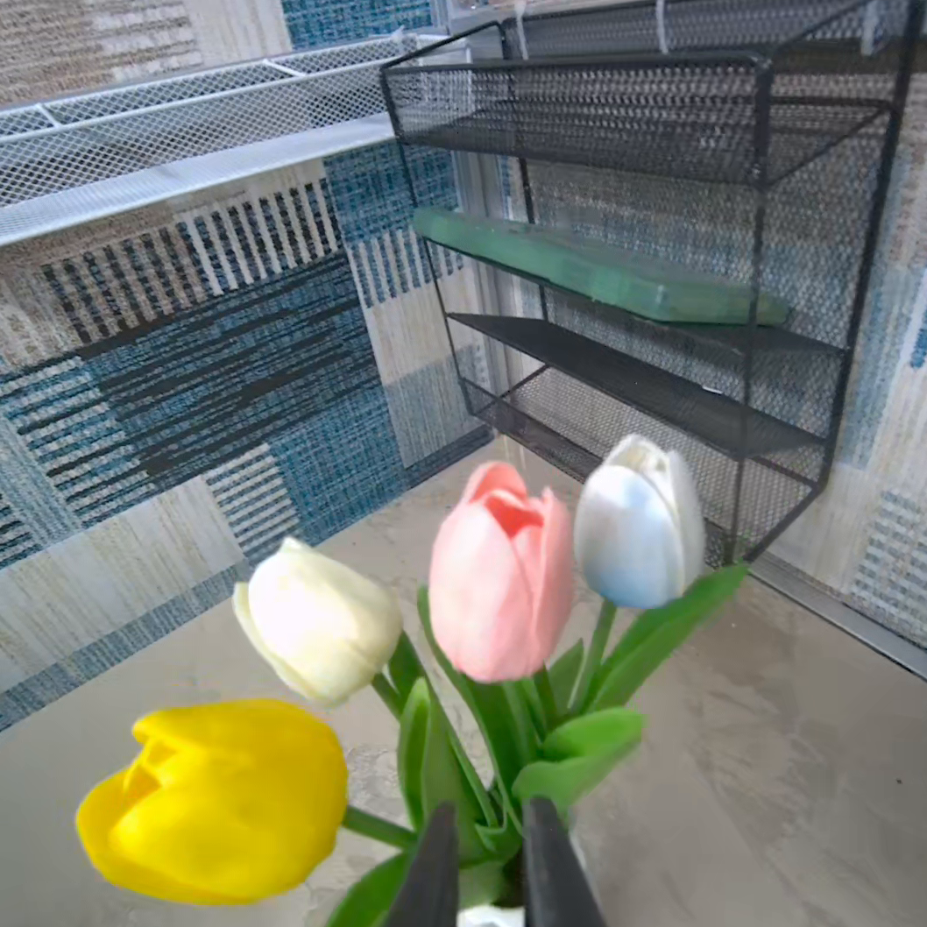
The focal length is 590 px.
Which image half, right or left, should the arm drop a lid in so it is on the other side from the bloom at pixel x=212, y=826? Right
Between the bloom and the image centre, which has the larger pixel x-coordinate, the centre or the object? The centre
